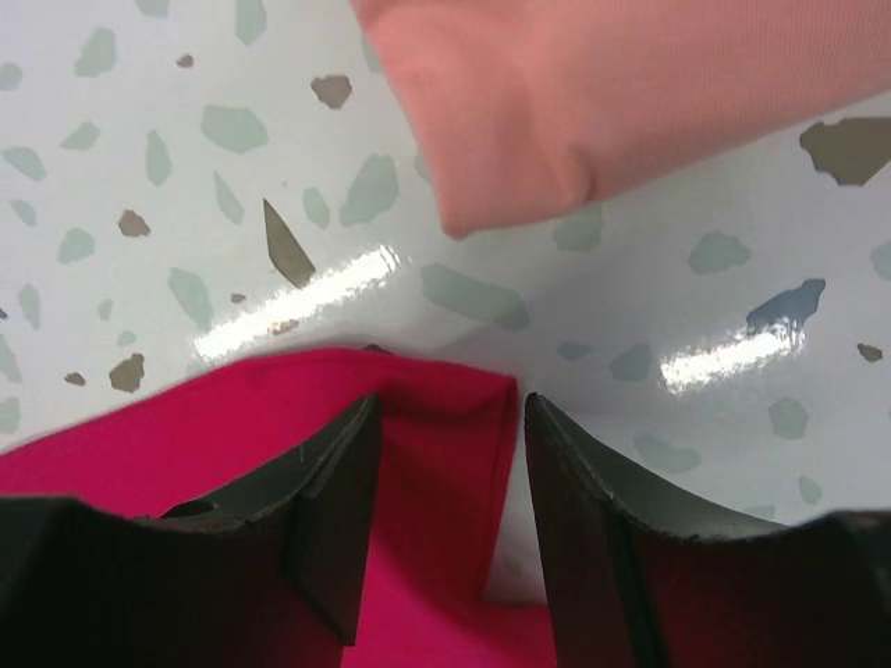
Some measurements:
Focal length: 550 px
Query: How far past the fingertips, in the pointing direction, is the red cloth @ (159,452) (inches)?
Result: About 0.4 inches.
Query: how far sideways is the red cloth from the tool tip
Report lengths in inches.
Result: Left: 4.1 inches.
